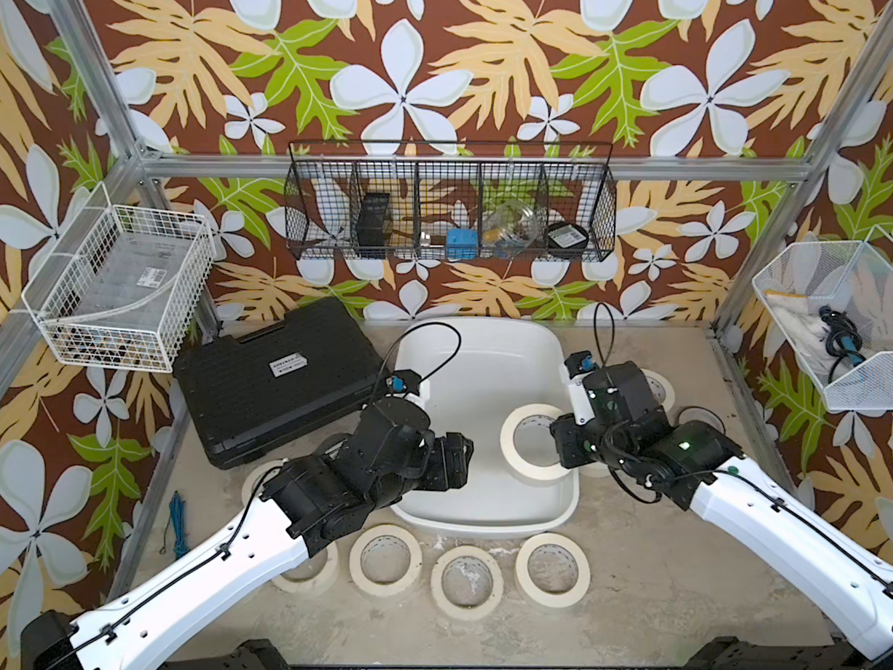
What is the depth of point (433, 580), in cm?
83.3
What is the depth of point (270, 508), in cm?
48.8
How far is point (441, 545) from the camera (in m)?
0.906
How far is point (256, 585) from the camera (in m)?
0.459
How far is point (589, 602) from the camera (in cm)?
84.8
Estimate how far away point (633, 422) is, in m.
0.579
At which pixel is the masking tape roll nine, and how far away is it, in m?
(468, 614), 0.804 m
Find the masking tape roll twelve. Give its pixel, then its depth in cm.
(553, 570), 88.0 cm
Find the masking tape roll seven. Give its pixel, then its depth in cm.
(403, 583), 83.1 cm
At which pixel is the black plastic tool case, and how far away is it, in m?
(267, 387), 1.031 m
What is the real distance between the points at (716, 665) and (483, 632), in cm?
32.2
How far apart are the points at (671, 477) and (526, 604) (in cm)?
41.4
